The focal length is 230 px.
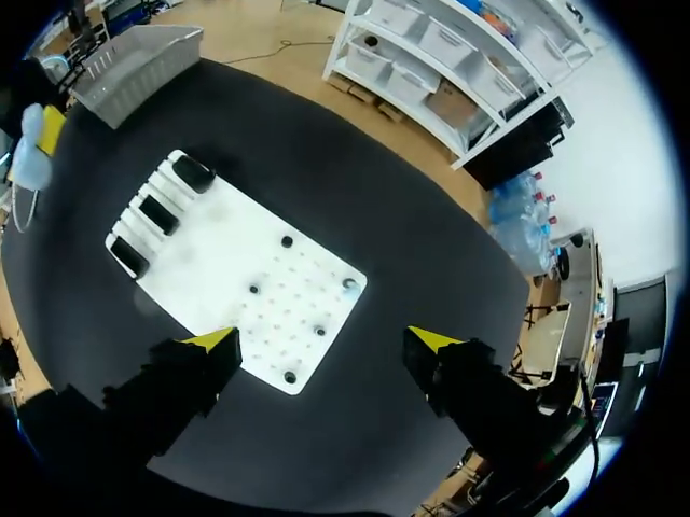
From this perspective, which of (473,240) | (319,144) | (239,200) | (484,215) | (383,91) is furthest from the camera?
(484,215)

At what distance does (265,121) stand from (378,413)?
421 mm

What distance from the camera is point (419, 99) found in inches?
44.14

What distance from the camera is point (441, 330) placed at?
10.97 inches

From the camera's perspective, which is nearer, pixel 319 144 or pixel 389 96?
pixel 319 144

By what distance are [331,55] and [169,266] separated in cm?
158.9

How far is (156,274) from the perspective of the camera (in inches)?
7.68

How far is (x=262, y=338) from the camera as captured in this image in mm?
214

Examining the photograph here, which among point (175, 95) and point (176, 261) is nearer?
point (176, 261)

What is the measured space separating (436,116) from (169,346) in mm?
1721

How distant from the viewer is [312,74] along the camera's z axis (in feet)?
4.173

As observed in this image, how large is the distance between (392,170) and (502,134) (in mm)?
1259

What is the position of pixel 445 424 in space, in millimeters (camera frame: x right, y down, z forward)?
(184, 280, 252)

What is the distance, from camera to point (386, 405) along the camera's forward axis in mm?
238

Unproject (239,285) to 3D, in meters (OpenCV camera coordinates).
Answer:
(-0.093, 0.036, 0.219)

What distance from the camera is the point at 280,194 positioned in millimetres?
258

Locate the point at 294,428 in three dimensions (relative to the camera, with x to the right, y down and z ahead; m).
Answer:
(-0.043, 0.207, 0.205)

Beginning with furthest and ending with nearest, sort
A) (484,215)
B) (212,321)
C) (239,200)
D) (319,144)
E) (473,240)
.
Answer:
(484,215), (473,240), (319,144), (239,200), (212,321)

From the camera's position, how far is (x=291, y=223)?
0.835 feet

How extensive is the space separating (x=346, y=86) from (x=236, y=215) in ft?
4.994

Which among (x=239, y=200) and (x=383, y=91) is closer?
(x=239, y=200)

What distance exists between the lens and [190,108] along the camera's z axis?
24.7 cm

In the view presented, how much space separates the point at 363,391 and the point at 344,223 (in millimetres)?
207
